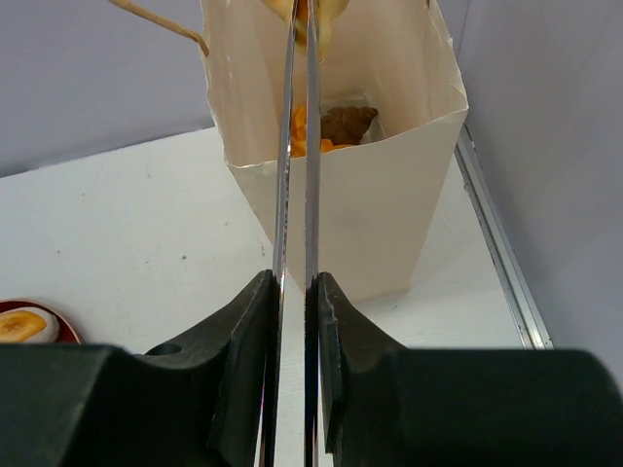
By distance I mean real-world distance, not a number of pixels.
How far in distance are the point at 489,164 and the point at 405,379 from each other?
556 mm

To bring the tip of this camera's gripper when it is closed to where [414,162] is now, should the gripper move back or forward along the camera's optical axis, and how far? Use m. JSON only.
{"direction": "forward", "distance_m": 0.068}

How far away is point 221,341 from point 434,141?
164mm

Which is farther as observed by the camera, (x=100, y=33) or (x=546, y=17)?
(x=100, y=33)

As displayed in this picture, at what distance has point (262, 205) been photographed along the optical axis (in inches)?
8.67

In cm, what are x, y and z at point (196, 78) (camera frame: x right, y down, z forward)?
(-16.4, -22.8, 53.6)

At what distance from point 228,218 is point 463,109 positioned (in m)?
0.406

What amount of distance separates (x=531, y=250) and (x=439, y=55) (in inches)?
13.06

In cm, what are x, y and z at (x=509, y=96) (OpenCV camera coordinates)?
(22.8, -16.4, 43.5)

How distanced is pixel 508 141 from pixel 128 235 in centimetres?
52.8

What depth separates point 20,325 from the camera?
1.554 feet

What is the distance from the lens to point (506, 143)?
0.464 metres

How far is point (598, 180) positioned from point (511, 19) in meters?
0.199

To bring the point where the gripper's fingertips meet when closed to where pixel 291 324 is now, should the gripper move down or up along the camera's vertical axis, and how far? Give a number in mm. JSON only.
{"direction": "down", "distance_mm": 87}

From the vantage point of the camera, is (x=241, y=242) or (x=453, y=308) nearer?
(x=453, y=308)

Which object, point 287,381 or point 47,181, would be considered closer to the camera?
point 287,381

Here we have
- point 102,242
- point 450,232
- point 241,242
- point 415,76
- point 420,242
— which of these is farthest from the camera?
point 102,242

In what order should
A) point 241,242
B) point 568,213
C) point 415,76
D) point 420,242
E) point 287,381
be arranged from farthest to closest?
point 241,242, point 287,381, point 568,213, point 420,242, point 415,76

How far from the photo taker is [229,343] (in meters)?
0.080

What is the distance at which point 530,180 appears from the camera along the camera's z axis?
1.412ft

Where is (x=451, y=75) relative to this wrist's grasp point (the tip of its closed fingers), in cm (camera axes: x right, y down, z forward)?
(7.8, -10.0, 4.4)

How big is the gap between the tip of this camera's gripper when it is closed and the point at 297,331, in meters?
0.324

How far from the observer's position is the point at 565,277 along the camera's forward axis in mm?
403

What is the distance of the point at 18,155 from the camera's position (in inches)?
24.39

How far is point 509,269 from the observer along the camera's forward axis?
1.525ft

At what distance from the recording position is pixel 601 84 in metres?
0.301

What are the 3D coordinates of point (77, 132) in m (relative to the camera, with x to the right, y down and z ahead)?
(-0.370, -0.168, 0.594)
